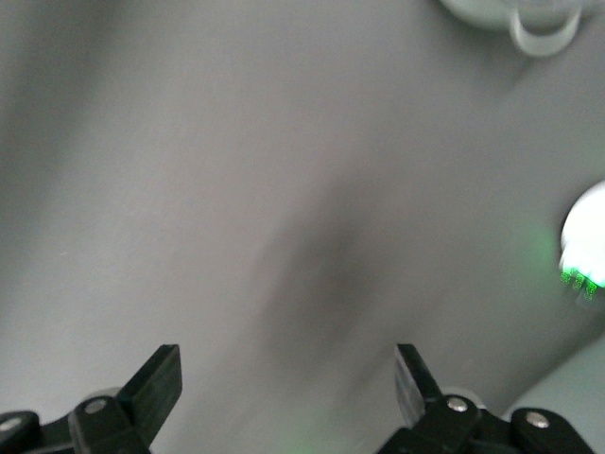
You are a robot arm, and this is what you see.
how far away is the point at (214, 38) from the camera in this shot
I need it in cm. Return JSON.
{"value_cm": 48.5}
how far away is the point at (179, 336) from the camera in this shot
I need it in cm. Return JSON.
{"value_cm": 68.8}
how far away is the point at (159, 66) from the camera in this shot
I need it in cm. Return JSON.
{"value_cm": 49.8}
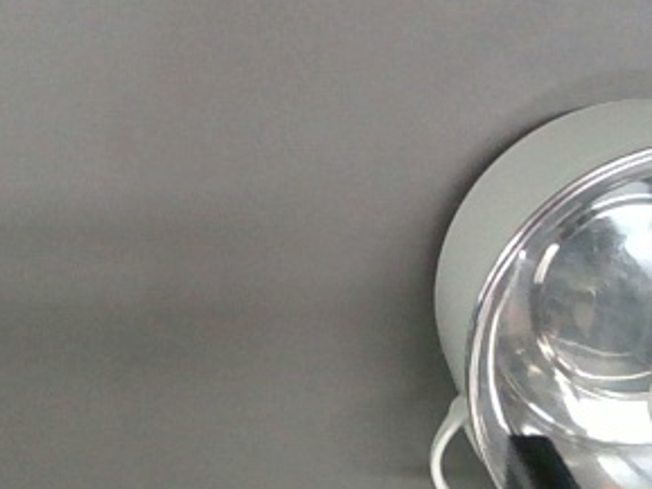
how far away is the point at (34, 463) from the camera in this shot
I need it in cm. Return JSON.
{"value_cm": 62.9}
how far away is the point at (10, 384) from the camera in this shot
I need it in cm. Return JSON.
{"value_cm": 61.0}
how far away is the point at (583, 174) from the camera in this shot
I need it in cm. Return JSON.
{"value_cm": 44.3}
